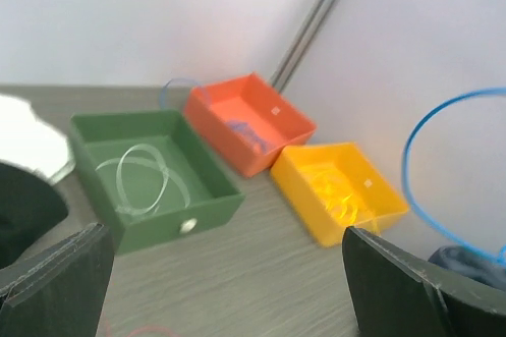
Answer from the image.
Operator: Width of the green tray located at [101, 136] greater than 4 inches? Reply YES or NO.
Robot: YES.
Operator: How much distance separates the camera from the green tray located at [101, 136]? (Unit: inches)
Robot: 23.3
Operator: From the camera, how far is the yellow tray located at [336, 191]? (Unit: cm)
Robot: 76.2
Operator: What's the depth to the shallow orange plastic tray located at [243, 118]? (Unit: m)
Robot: 0.823
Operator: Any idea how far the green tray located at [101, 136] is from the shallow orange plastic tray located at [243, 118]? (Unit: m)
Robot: 0.323
